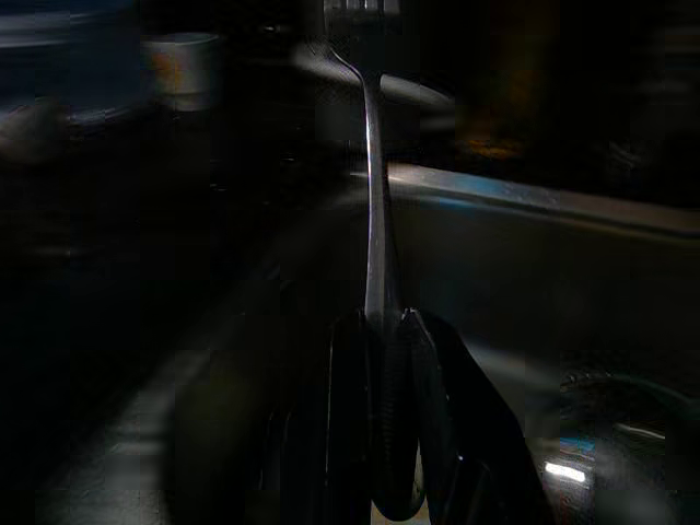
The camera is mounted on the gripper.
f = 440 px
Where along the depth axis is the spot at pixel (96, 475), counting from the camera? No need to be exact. I'd estimate 7 inches.
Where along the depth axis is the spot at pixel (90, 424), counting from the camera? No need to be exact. I'd estimate 8 inches.
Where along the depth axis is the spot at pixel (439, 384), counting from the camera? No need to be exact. I'd estimate 3 inches.
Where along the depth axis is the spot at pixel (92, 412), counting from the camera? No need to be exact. I'd estimate 8 inches.
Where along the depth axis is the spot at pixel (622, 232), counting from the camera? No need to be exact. I'd estimate 13 inches.
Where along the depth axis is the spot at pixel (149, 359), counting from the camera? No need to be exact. I'd estimate 9 inches.
